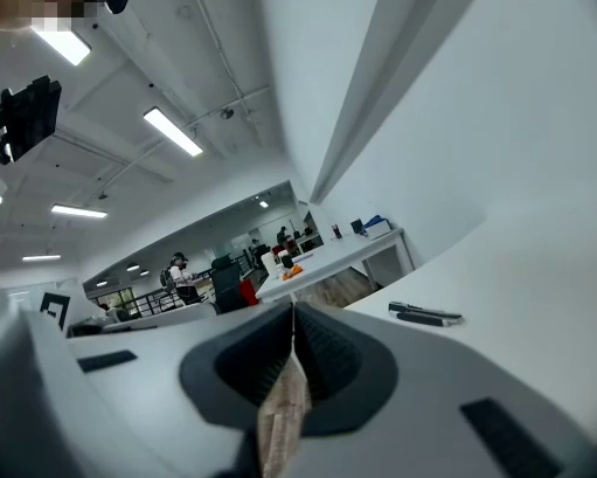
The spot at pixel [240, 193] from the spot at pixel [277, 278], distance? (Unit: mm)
Best guess: 2969 mm.
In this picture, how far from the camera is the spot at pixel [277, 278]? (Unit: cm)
128.3 cm.
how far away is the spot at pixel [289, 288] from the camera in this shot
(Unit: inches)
42.4 in.
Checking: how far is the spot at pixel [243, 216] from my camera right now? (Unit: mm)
I'd estimate 4487 mm.
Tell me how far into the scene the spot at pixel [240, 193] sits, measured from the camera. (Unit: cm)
It's about 369.6 cm away.
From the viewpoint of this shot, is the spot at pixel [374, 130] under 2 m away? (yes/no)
Yes.
